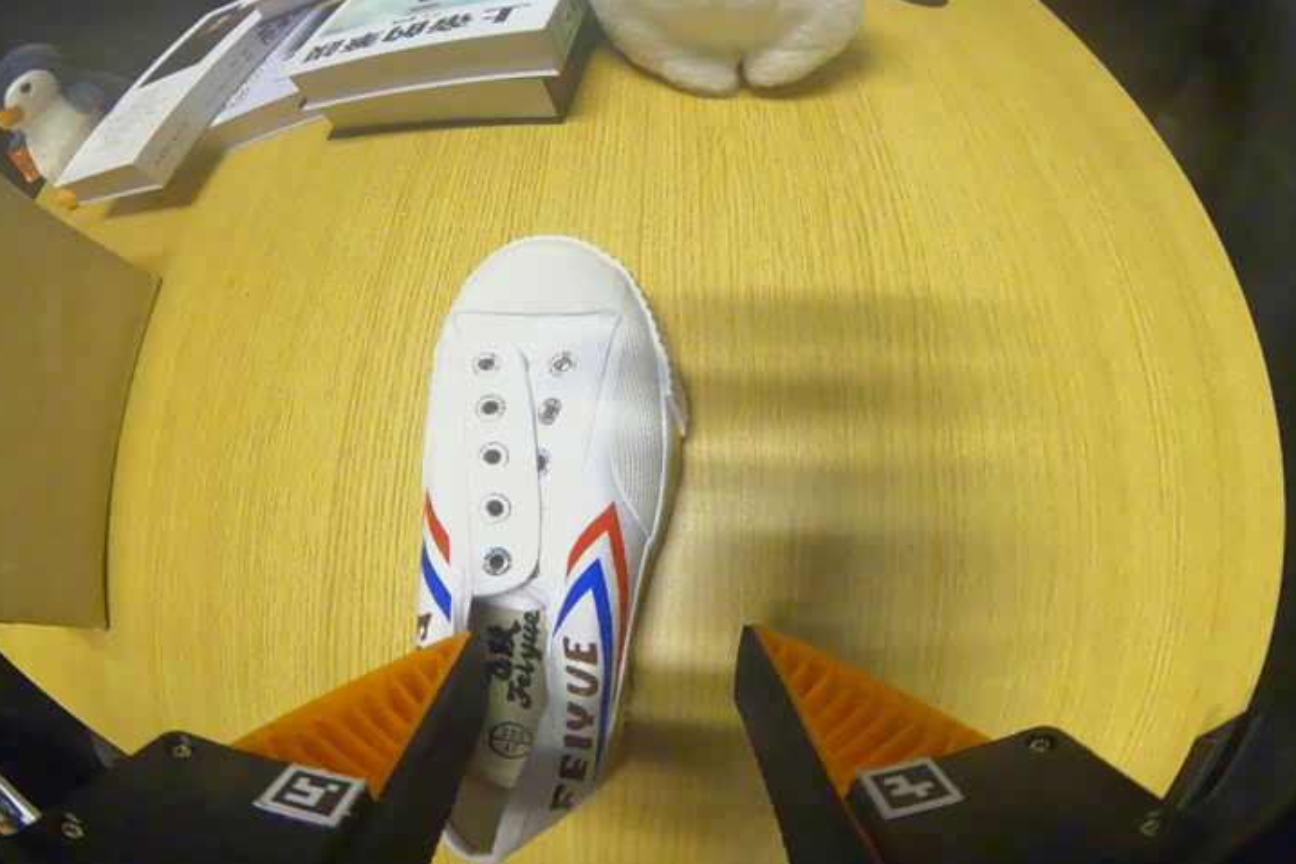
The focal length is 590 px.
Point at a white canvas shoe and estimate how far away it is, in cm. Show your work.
Position in the image: (551, 392)
Edges: (422, 540), (649, 562)
Apparent size = √((649 - 422)² + (562 - 540)²) = 228 px
Actual size ≈ 7.1 cm
Depth = focal length · actual size / apparent size = 590 · 7.1 / 228 = 18.4 cm
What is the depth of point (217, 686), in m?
0.221
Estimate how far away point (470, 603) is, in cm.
16.4
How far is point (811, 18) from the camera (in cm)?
21.7
